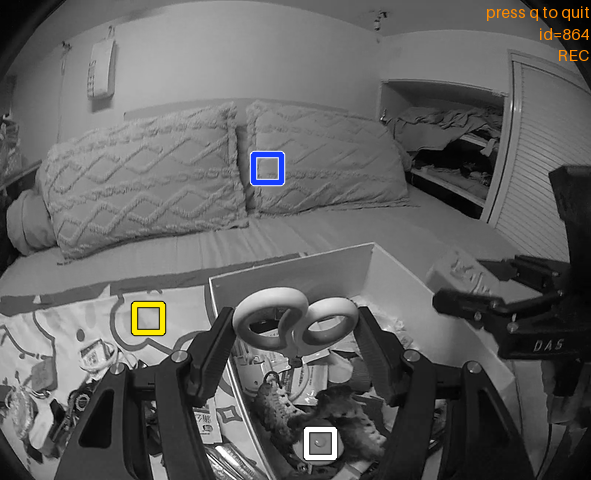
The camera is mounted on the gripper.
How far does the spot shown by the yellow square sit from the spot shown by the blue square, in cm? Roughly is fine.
around 52 cm
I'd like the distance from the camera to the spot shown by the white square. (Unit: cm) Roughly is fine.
around 15 cm
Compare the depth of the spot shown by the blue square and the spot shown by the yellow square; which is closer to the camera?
the spot shown by the yellow square
